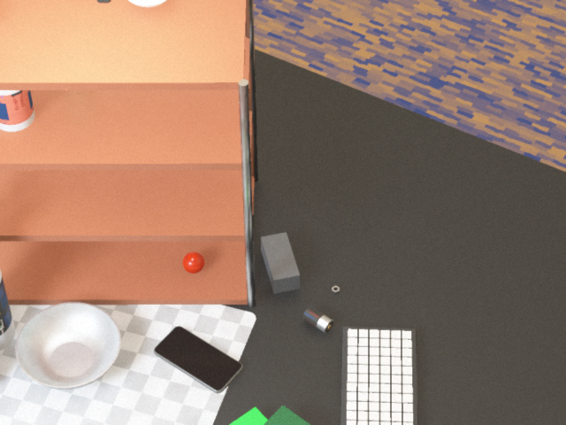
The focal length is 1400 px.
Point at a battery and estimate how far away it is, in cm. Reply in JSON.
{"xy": [317, 319], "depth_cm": 247.1}
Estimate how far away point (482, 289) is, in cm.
254.5
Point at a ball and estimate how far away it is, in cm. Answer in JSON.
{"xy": [193, 262], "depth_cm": 252.3}
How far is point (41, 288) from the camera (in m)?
2.531
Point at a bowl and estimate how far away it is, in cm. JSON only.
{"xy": [68, 345], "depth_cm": 246.0}
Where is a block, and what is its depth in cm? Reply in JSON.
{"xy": [279, 262], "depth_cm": 253.9}
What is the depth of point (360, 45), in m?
3.953
